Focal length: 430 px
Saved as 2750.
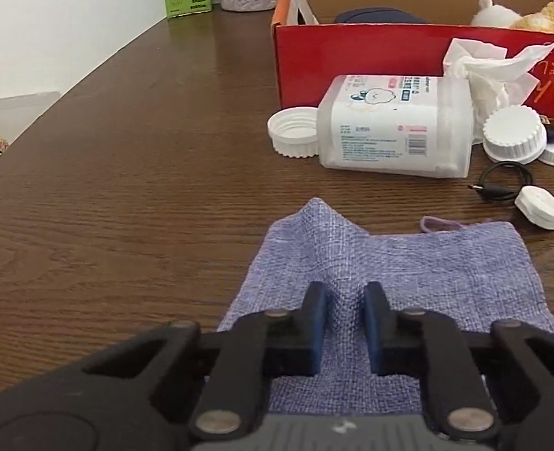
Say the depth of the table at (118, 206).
around 246 millimeters

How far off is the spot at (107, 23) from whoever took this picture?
around 730 millimeters

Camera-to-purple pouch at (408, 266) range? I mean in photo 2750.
around 175 millimeters

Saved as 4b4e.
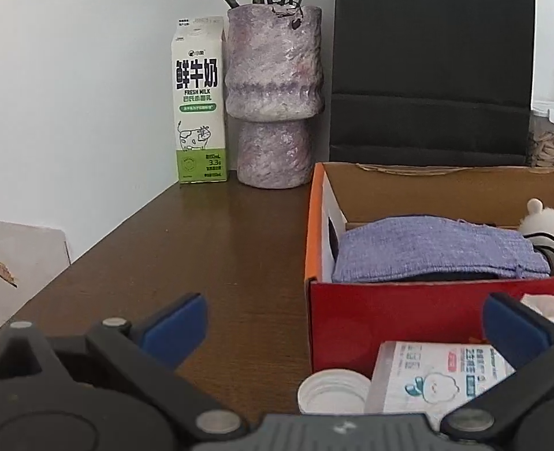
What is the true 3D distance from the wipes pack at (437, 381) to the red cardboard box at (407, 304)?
around 45 millimeters

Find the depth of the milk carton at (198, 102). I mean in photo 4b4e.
around 574 millimeters

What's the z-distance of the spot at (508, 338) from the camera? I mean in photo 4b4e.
around 109 millimeters

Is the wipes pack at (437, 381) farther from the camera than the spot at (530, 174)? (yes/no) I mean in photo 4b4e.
no

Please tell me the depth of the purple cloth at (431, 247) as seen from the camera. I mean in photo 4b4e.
around 263 millimeters

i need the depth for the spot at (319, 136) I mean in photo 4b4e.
around 593 millimeters

